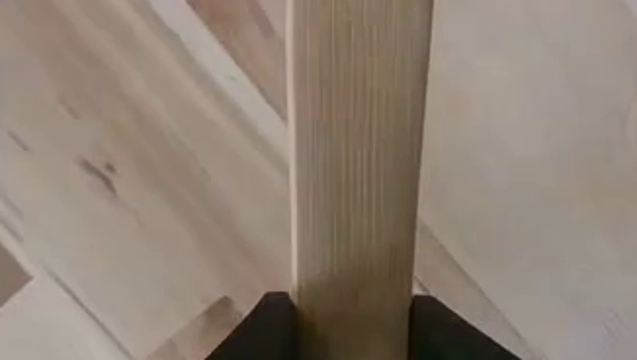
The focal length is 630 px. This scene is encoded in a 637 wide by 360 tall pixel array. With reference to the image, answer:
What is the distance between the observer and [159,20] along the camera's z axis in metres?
0.18

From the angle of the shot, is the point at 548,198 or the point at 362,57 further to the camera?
the point at 548,198

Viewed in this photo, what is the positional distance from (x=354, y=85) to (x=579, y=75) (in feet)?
0.34

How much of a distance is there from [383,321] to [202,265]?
9.4 cm

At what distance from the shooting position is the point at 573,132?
175mm

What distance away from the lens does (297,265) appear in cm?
10.0

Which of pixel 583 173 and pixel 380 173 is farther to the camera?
pixel 583 173

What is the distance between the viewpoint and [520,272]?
17.8 cm

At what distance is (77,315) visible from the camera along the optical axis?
0.19 metres

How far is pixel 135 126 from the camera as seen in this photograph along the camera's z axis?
0.18 m

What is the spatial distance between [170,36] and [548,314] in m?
0.13

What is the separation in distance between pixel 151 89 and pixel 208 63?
18 millimetres

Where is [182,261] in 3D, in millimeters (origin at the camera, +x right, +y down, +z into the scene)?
(-40, 24, 184)

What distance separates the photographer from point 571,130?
0.574 feet

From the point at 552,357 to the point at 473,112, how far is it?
73 millimetres

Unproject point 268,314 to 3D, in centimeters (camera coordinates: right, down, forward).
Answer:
(-0.8, 2.0, 9.5)

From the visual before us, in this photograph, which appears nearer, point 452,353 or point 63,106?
point 452,353

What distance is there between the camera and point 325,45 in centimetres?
9.5

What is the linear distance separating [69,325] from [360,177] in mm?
131

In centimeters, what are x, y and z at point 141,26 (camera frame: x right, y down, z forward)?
(-5.0, -4.3, 18.1)

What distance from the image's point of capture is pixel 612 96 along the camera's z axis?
174 mm
